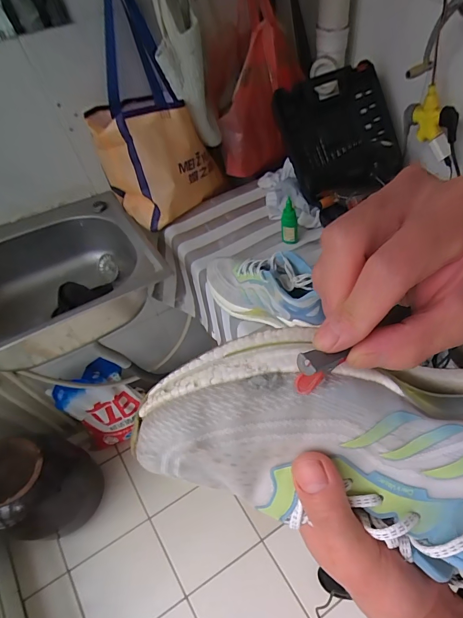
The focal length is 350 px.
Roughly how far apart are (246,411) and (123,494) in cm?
139.1

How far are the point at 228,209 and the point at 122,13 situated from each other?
386mm

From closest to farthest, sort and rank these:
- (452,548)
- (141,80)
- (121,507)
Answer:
(452,548) < (141,80) < (121,507)

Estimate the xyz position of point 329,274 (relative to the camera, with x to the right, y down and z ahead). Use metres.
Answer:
(0.050, -0.015, 0.176)

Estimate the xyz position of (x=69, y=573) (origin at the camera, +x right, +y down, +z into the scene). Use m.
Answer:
(-0.558, 0.932, 1.169)

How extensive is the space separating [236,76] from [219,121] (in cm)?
9.7

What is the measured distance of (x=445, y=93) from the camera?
776 millimetres

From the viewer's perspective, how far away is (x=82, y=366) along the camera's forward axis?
1363mm

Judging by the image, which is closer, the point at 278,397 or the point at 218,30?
the point at 278,397

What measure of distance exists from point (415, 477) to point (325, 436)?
59mm

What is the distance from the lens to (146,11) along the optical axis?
843mm

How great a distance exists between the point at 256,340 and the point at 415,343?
82 mm

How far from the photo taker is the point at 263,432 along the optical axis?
0.17m

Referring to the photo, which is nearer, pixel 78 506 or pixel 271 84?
pixel 271 84

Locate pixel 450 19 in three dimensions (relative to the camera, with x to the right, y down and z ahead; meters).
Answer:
(0.408, -0.509, 0.700)

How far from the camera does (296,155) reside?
3.142 ft

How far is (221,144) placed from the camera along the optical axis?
98.6 cm

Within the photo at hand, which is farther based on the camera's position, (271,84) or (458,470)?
(271,84)

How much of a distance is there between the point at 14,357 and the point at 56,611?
0.97 m

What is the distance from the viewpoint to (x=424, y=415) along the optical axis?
0.564 ft

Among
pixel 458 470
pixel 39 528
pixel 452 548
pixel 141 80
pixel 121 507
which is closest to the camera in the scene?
pixel 452 548

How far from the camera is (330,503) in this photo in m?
0.16

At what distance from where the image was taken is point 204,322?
99.4 centimetres
